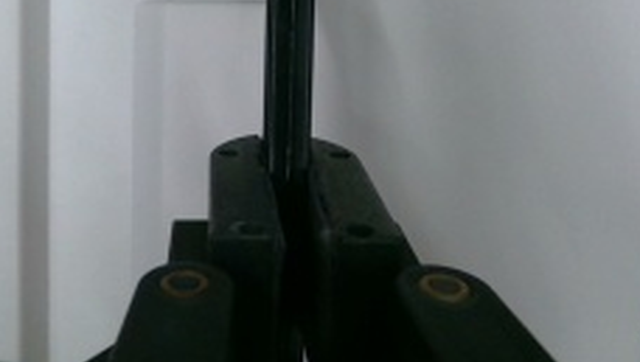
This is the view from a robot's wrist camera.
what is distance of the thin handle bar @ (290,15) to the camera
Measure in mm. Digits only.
88
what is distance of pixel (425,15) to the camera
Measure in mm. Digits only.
166
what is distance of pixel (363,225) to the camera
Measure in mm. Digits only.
82
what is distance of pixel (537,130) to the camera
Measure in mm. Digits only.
174
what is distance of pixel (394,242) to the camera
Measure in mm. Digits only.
80
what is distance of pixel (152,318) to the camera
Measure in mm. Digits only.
65
